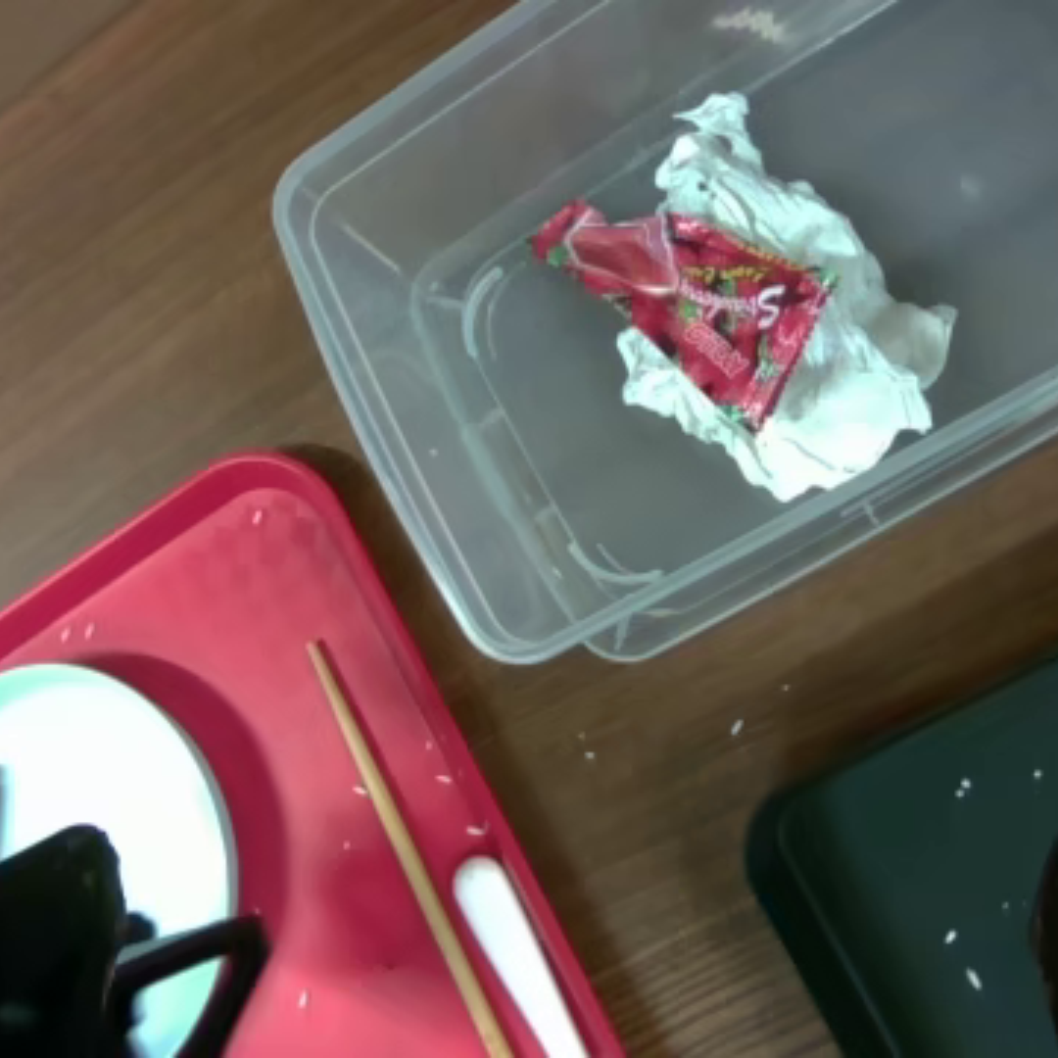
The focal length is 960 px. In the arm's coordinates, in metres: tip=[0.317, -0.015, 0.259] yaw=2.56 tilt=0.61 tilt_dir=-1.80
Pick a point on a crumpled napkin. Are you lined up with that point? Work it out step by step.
Crumpled napkin: pixel (850, 398)
Going straight down, the gripper lands at: (748, 722)
Gap right in the picture ≈ 0.038 m
Gap up in the picture ≈ 0.108 m
Picture right, in the arm's axes = (cos(yaw), sin(yaw)) = (cos(2.56), sin(2.56)) = (-0.836, 0.549)
Picture up, in the arm's axes = (-sin(yaw), cos(yaw)) = (-0.549, -0.836)
Move = gap right × picture right + gap up × picture up = 0.038 × (-0.836, 0.549) + 0.108 × (-0.549, -0.836) = (-0.091, -0.069) m
Target = tip + move = (0.317, -0.015) + (-0.091, -0.069) = (0.226, -0.084) m
Length of the move = √((-0.091)² + (-0.069)²) = 0.114 m
Lined up (within 0.02 m)? 0.114 ≥ 0.02, so no
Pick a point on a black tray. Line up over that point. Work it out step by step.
Black tray: pixel (968, 853)
Going straight down, the gripper lands at: (748, 722)
Gap right in the picture ≈ 0.074 m
Gap up in the picture ≈ -0.043 m
Picture right, in the arm's axes = (cos(yaw), sin(yaw)) = (cos(2.56), sin(2.56)) = (-0.836, 0.549)
Picture up, in the arm's axes = (-sin(yaw), cos(yaw)) = (-0.549, -0.836)
Move = gap right × picture right + gap up × picture up = 0.074 × (-0.836, 0.549) + (-0.043) × (-0.549, -0.836) = (-0.038, 0.077) m
Target = tip + move = (0.317, -0.015) + (-0.038, 0.077) = (0.279, 0.062) m
Length of the move = √((-0.038)² + 0.077²) = 0.086 m
Lined up before the move (within 0.02 m)? 0.086 ≥ 0.02, so no
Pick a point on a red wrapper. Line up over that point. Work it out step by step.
Red wrapper: pixel (689, 295)
Going straight down, the gripper lands at: (748, 722)
Gap right in the picture ≈ -0.016 m
Gap up in the picture ≈ 0.150 m
Picture right, in the arm's axes = (cos(yaw), sin(yaw)) = (cos(2.56), sin(2.56)) = (-0.836, 0.549)
Picture up, in the arm's axes = (-sin(yaw), cos(yaw)) = (-0.549, -0.836)
Move = gap right × picture right + gap up × picture up = -0.016 × (-0.836, 0.549) + 0.150 × (-0.549, -0.836) = (-0.069, -0.134) m
Target = tip + move = (0.317, -0.015) + (-0.069, -0.134) = (0.248, -0.149) m
Length of the move = √((-0.069)² + (-0.134)²) = 0.151 m
Lined up before the move (within 0.02 m)? 0.151 ≥ 0.02, so no
